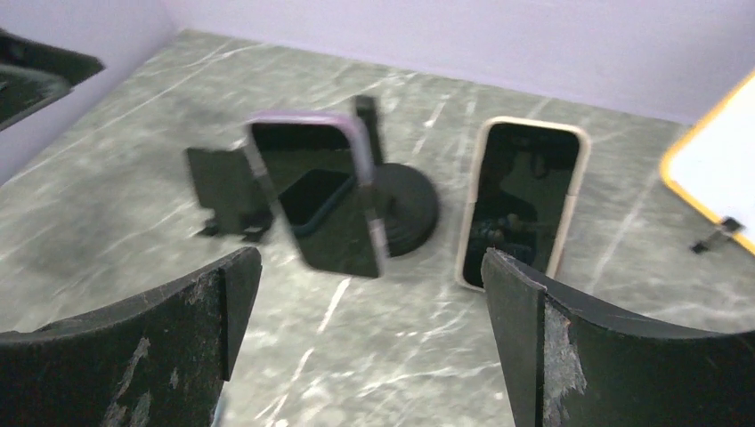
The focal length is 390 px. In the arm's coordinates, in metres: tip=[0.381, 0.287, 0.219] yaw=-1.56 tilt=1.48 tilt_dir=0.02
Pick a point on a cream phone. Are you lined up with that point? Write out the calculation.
Cream phone: at (522, 205)
Spot straight below the gripper: (407, 378)
Error right in the picture ≈ 0.098 m
Error up in the picture ≈ 0.106 m
Picture right, in the arm's axes = (cos(yaw), sin(yaw)) = (cos(-1.56), sin(-1.56)) = (0.011, -1.000)
Picture up, in the arm's axes = (-sin(yaw), cos(yaw)) = (1.000, 0.011)
Move = error right · picture right + error up · picture up = 0.098 · (0.011, -1.000) + 0.106 · (1.000, 0.011) = (0.107, -0.097) m
Goal = tip + move = (0.381, 0.287) + (0.107, -0.097) = (0.488, 0.190) m
Length of the move = √(0.107² + (-0.097)²) = 0.144 m
Lined up (within 0.02 m)? 0.144 ≥ 0.02, so no
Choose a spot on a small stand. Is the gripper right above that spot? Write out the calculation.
Small stand: at (227, 192)
Spot straight below the gripper: (407, 378)
Error right in the picture ≈ -0.172 m
Error up in the picture ≈ 0.165 m
Picture right, in the arm's axes = (cos(yaw), sin(yaw)) = (cos(-1.56), sin(-1.56)) = (0.011, -1.000)
Picture up, in the arm's axes = (-sin(yaw), cos(yaw)) = (1.000, 0.011)
Move = error right · picture right + error up · picture up = -0.172 · (0.011, -1.000) + 0.165 · (1.000, 0.011) = (0.163, 0.174) m
Goal = tip + move = (0.381, 0.287) + (0.163, 0.174) = (0.544, 0.461) m
Length of the move = √(0.163² + 0.174²) = 0.238 m
Lined up (within 0.02 m)? 0.238 ≥ 0.02, so no
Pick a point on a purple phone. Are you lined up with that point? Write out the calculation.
Purple phone: at (312, 196)
Spot straight below the gripper: (407, 378)
Error right in the picture ≈ -0.051 m
Error up in the picture ≈ 0.086 m
Picture right, in the arm's axes = (cos(yaw), sin(yaw)) = (cos(-1.56), sin(-1.56)) = (0.011, -1.000)
Picture up, in the arm's axes = (-sin(yaw), cos(yaw)) = (1.000, 0.011)
Move = error right · picture right + error up · picture up = -0.051 · (0.011, -1.000) + 0.086 · (1.000, 0.011) = (0.085, 0.052) m
Goal = tip + move = (0.381, 0.287) + (0.085, 0.052) = (0.466, 0.339) m
Length of the move = √(0.085² + 0.052²) = 0.100 m
Lined up (within 0.02 m)? 0.100 ≥ 0.02, so no
